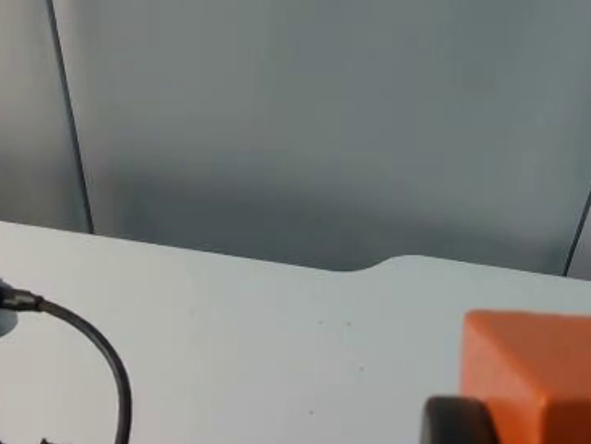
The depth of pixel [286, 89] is 70.6 cm.
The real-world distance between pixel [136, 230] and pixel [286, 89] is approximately 21.9 cm.
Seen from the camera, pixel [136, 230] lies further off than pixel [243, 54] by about 15.8 cm.
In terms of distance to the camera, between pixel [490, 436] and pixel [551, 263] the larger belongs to pixel [551, 263].
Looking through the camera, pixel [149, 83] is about 72.8 cm away.
